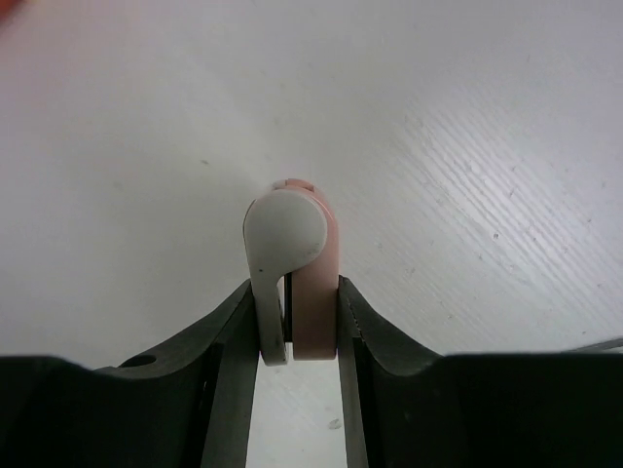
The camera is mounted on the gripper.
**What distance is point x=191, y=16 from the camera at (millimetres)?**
217 mm.

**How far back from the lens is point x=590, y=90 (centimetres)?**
I'd say 20.3 cm.

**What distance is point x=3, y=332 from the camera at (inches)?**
Its depth is about 9.7 in.

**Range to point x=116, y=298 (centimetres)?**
It's 23.7 cm away.

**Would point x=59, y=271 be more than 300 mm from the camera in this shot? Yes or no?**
no

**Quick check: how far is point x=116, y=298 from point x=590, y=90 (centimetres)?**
Roughly 29.7 cm in a straight line.

